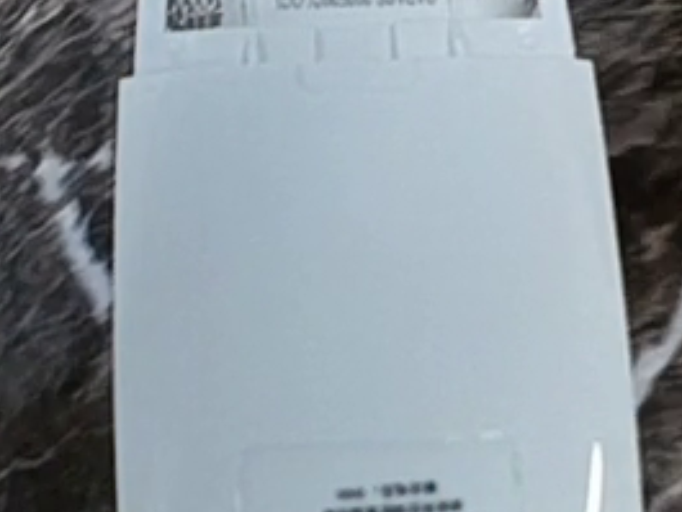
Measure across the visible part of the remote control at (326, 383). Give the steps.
Real span ~ 5.4 cm
Edges: (115, 393), (632, 371)
Span in the image = sqrt((632 - 115)**2 + (393 - 371)**2) = 517 px
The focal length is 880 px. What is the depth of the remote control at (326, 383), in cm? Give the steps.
Distance from the camera = focal length * real span / span in the image = 880 * 5.4 / 517 = 9.2 cm
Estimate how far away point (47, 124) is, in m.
0.17
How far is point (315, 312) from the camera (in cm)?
8.9
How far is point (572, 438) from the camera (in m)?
0.09
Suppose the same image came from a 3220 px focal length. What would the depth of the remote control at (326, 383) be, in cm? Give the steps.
Distance from the camera = focal length * real span / span in the image = 3220 * 5.4 / 517 = 33.6 cm
